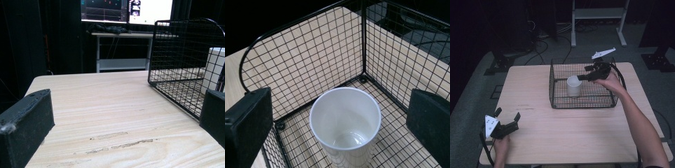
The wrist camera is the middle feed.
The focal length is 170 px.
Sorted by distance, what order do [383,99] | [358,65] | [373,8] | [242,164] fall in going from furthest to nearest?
[373,8] → [358,65] → [383,99] → [242,164]

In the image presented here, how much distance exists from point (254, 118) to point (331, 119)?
0.168 meters

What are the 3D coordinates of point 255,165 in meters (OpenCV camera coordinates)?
(-0.130, 0.129, 0.257)

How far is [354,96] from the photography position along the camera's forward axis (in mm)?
204

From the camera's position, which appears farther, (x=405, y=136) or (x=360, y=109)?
(x=405, y=136)

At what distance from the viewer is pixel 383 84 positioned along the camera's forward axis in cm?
33.3

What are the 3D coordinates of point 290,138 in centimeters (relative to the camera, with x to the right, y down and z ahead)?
(-7.9, 9.2, 28.0)

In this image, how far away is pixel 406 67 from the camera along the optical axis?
35.2 cm

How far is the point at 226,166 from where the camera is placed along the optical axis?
58mm

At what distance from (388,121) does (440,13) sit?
1.505 metres

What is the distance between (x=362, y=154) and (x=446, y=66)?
0.271 m

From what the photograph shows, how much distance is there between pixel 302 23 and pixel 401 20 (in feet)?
3.911

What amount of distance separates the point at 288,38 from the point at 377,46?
247mm

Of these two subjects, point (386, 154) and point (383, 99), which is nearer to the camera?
point (386, 154)

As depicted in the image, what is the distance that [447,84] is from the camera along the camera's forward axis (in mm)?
314

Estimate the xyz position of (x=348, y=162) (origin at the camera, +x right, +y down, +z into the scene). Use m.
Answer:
(0.012, 0.086, 0.186)

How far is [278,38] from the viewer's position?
487 mm

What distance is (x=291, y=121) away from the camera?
11.91 inches

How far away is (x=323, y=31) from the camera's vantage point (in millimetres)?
477

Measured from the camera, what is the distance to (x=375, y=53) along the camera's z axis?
1.284ft

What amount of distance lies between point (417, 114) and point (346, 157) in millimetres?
104

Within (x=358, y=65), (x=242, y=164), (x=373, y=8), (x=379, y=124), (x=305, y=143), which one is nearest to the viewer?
(x=242, y=164)

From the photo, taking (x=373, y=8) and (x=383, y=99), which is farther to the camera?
(x=373, y=8)
